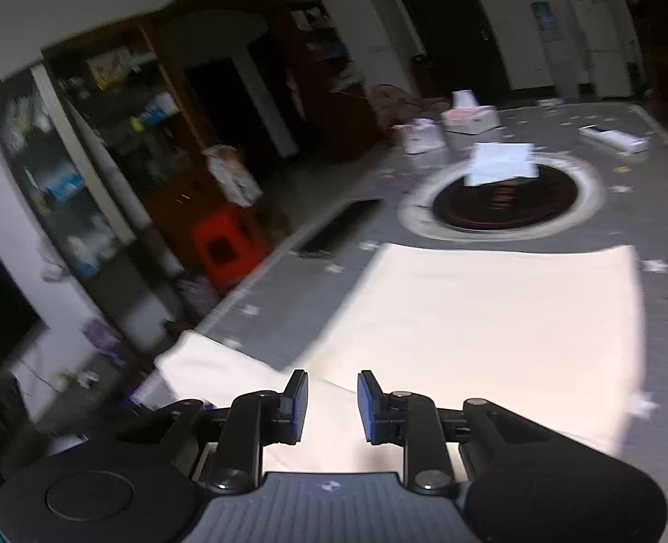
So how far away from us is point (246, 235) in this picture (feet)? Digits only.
6.8

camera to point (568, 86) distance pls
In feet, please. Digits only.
10.3

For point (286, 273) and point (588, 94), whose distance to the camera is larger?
point (588, 94)

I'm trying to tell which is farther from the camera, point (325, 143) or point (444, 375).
point (325, 143)

